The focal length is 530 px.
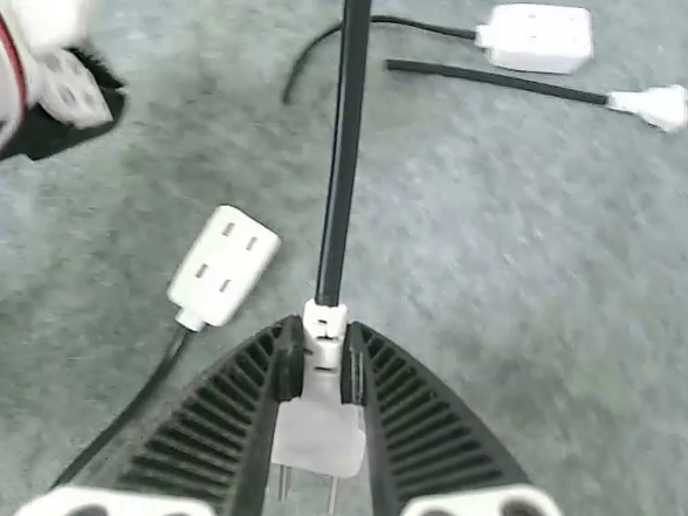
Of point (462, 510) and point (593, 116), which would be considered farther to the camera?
point (593, 116)

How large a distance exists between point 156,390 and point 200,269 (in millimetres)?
60

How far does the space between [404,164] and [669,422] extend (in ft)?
0.625

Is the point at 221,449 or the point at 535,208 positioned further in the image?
the point at 535,208

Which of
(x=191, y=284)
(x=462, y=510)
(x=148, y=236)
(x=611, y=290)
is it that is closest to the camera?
(x=462, y=510)

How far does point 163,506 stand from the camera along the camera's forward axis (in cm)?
7.4

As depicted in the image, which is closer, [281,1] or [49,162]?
[49,162]

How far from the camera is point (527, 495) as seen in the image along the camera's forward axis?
77 mm

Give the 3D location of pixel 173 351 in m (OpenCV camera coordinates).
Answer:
(-0.078, 0.043, 0.246)

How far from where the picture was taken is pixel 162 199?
0.845 ft

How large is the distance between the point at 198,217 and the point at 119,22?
0.356 ft

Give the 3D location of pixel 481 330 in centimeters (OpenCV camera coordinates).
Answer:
(6.9, 3.7, 26.5)

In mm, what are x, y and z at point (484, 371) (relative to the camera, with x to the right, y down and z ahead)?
(70, 56, 261)

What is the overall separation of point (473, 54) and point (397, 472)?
0.856 ft

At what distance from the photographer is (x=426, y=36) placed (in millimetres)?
290

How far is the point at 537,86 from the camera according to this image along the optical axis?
0.950 feet

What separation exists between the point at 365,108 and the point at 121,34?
12.8cm

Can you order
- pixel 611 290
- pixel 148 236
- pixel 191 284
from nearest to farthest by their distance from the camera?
1. pixel 191 284
2. pixel 148 236
3. pixel 611 290

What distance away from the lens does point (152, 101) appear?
0.265 metres

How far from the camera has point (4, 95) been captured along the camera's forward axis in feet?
0.450

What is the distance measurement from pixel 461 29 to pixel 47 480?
0.987 feet

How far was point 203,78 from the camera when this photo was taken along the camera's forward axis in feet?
0.887

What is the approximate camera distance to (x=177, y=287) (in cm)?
23.4
